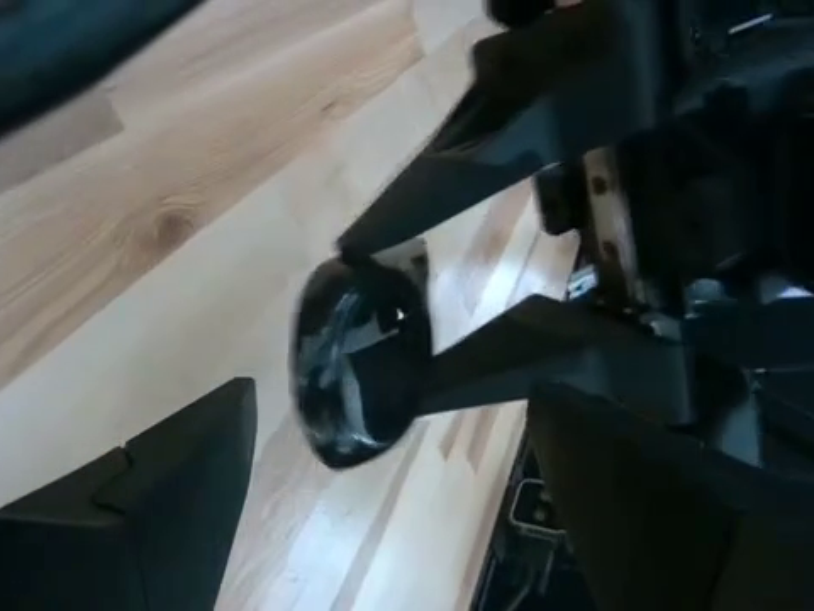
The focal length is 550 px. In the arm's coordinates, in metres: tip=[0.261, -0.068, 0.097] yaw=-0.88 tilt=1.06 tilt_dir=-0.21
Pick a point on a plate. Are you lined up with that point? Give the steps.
Plate: at (346, 360)
Going straight down, the gripper lands at: (344, 408)
Gap right in the picture ~ 0.000 m
Gap up in the picture ~ 0.011 m
Picture right, in the arm's axes = (cos(yaw), sin(yaw)) = (cos(-0.88), sin(-0.88)) = (0.637, -0.771)
Picture up, in the arm's axes = (-sin(yaw), cos(yaw)) = (0.771, 0.637)
Move = gap right * picture right + gap up * picture up = 0.000 * (0.637, -0.771) + 0.011 * (0.771, 0.637) = (0.008, 0.007) m
Goal = tip + move = (0.261, -0.068) + (0.008, 0.007) = (0.269, -0.061) m
Distance to move = sqrt(0.008**2 + 0.007**2) = 0.011 m
Lined up (within 0.02 m)? 0.011 < 0.02, so yes
